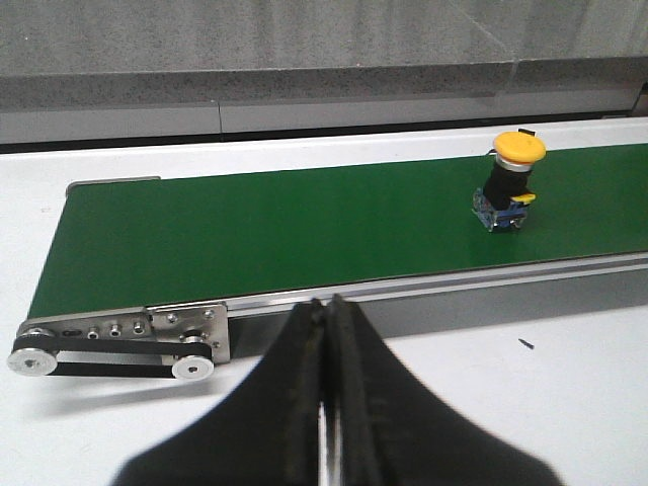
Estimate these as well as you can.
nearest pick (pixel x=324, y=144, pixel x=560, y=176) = pixel x=560, y=176
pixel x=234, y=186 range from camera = 44.4 centimeters
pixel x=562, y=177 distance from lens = 47.3 centimeters
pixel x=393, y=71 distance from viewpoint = 60.3 centimeters
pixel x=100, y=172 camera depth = 56.7 centimeters
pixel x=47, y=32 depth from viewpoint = 62.3 centimeters
